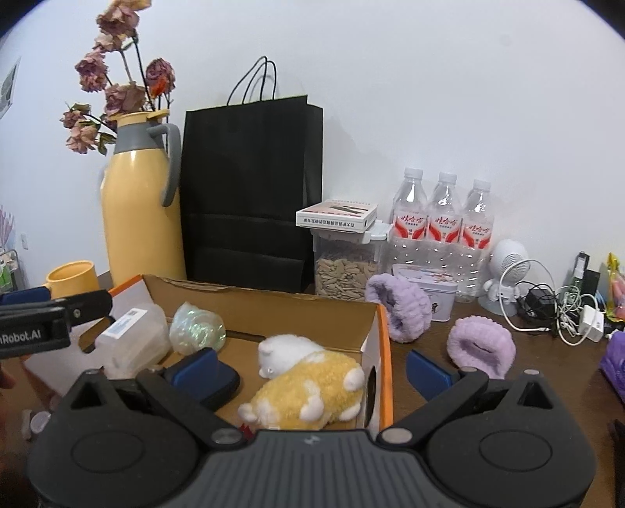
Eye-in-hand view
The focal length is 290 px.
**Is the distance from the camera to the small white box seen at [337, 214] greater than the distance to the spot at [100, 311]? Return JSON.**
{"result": true}

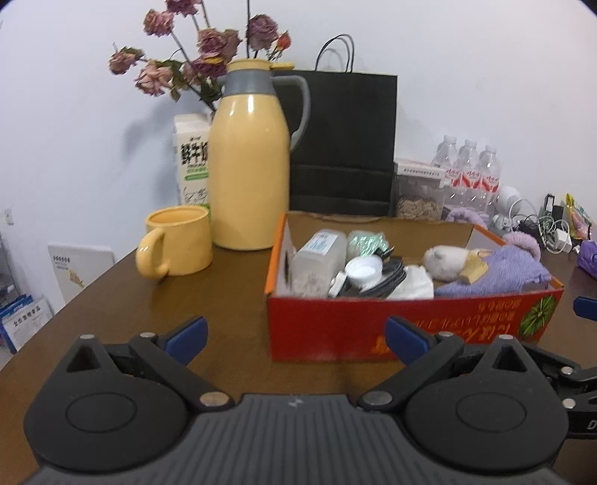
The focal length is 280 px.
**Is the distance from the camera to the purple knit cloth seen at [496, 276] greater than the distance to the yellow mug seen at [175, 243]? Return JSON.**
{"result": false}

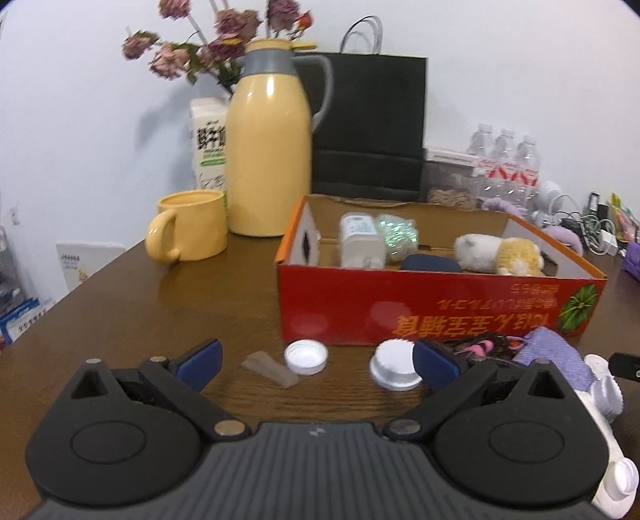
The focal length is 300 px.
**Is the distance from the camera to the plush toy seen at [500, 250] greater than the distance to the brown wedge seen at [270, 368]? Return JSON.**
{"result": true}

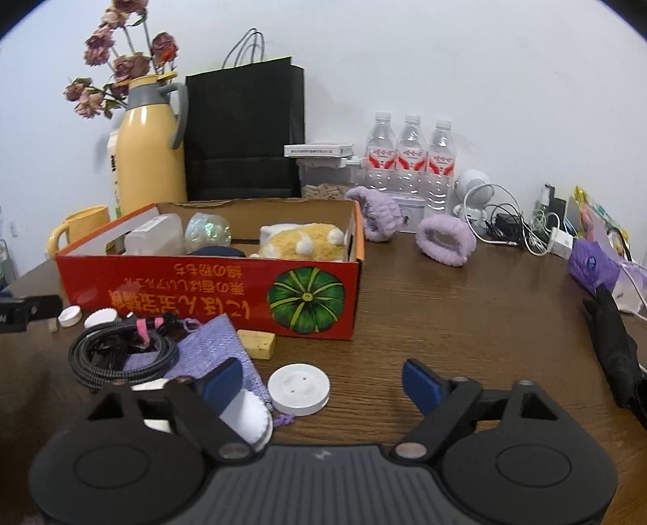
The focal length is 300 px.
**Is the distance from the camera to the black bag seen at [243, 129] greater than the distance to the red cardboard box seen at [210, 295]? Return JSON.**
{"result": true}

